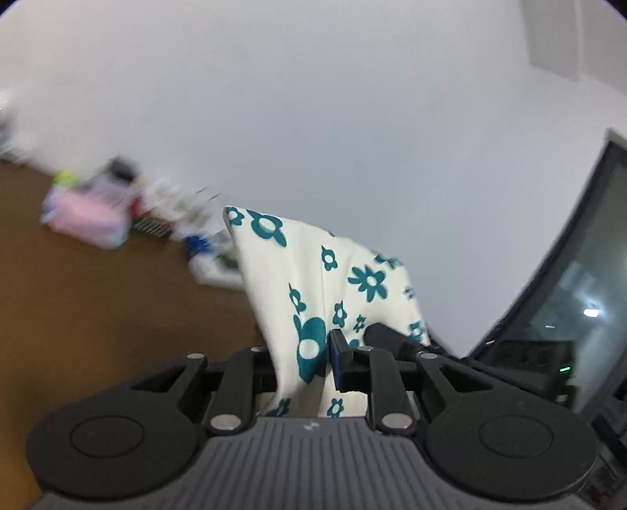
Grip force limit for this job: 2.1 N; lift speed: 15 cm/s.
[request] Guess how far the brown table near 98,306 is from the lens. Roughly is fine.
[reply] 11 inches
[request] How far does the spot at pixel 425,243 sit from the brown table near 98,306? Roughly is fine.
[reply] 48 inches
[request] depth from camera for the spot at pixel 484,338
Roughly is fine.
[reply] 42 inches
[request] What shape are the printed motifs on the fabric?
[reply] Flower shapes
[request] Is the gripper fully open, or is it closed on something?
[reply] The gripper is closed on the fabric.
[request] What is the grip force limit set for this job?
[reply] 2.1 N
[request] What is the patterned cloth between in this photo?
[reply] The cloth is between the gripper's two fingers.
